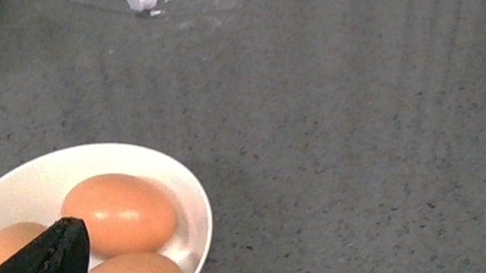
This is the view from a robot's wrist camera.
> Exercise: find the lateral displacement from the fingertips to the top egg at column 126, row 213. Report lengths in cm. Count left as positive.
7.5
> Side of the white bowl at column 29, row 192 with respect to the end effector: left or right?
left
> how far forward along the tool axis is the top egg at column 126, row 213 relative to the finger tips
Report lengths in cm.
13.5
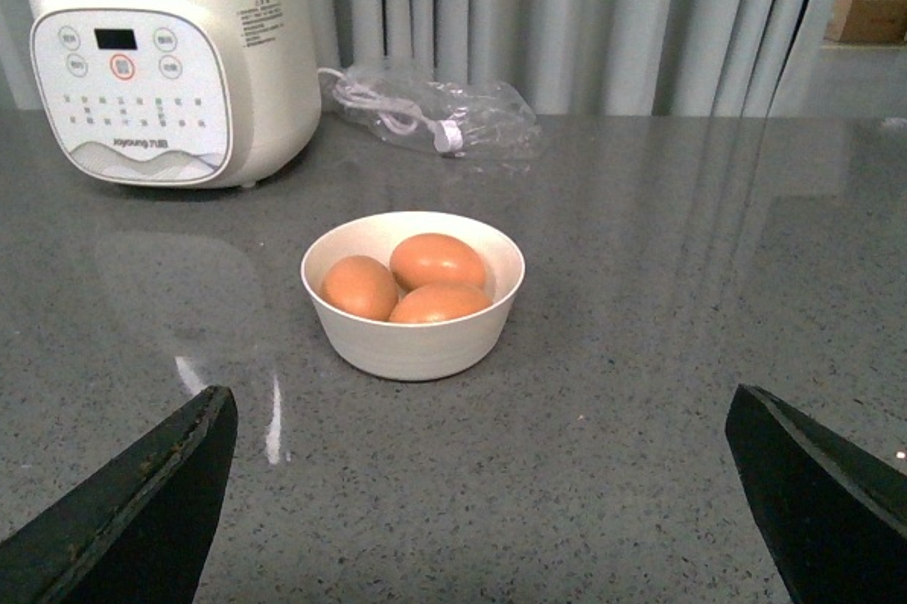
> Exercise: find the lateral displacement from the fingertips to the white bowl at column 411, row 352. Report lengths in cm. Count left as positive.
1.4
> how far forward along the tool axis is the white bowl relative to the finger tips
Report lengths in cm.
15.4
